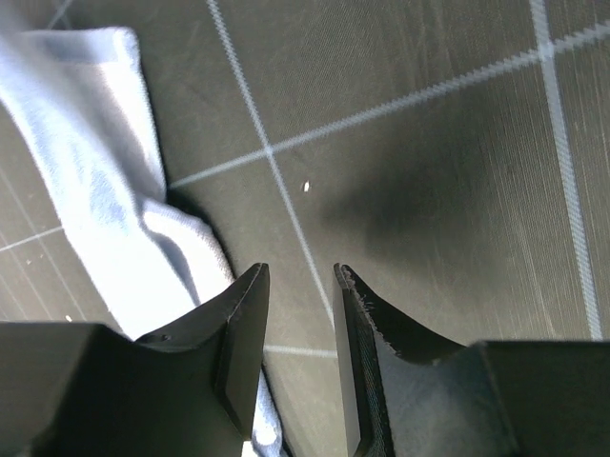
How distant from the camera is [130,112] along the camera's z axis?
19.3 centimetres

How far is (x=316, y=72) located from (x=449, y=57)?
4.7cm

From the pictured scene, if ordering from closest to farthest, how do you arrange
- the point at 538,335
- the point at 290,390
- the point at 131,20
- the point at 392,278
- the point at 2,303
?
the point at 538,335 → the point at 392,278 → the point at 131,20 → the point at 290,390 → the point at 2,303

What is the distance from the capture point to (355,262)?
162 mm

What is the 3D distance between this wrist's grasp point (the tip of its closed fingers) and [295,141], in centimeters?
5.4

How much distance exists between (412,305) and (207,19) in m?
0.146

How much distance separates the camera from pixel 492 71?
0.107 metres

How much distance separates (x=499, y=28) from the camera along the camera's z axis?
102 mm

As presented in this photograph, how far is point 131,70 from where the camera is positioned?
0.603ft

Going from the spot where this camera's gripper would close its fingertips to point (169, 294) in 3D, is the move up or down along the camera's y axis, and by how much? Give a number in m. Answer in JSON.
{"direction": "down", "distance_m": 0.022}

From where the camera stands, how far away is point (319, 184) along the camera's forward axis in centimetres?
15.6

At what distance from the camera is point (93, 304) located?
0.353 metres

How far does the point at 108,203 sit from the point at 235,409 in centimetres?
16.0

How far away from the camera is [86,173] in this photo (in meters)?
0.210

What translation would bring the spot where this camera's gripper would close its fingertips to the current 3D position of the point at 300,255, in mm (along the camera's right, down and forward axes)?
(0, -5, 29)

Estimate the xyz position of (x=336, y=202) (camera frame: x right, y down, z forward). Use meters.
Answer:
(0.013, -0.011, 0.155)

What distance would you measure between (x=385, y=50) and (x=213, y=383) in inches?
4.32

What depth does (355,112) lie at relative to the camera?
0.135 m

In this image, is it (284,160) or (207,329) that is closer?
(207,329)

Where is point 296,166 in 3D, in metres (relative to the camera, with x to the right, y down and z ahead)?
(-0.004, -0.026, 0.158)

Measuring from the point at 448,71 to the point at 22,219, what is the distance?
412mm

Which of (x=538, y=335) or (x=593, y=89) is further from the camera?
(x=538, y=335)

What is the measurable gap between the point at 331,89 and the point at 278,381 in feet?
0.586

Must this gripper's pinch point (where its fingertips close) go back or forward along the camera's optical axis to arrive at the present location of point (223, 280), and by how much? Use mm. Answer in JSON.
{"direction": "forward", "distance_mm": 58}

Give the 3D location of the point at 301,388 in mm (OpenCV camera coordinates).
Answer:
(-3, 97, 224)

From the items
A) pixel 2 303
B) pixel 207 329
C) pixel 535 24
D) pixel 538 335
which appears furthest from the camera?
pixel 2 303
